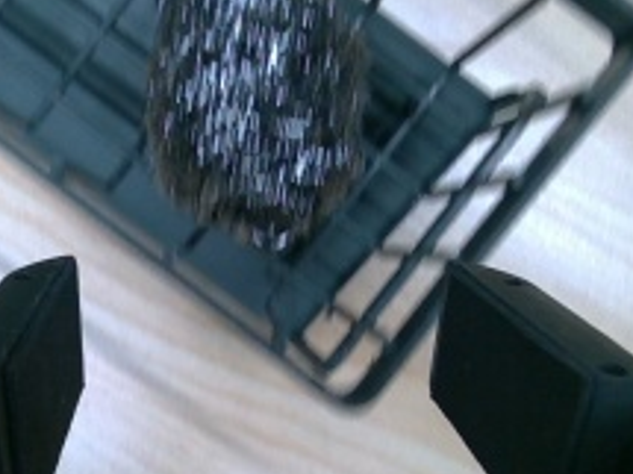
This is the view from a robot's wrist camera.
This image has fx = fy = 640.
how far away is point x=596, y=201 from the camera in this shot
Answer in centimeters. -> 23.9
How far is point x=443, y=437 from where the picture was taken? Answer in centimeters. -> 23.0
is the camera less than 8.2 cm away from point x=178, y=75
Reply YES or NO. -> NO
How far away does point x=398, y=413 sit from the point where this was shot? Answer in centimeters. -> 22.8
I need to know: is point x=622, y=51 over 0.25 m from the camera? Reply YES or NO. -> NO
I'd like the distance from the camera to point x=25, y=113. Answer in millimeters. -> 195
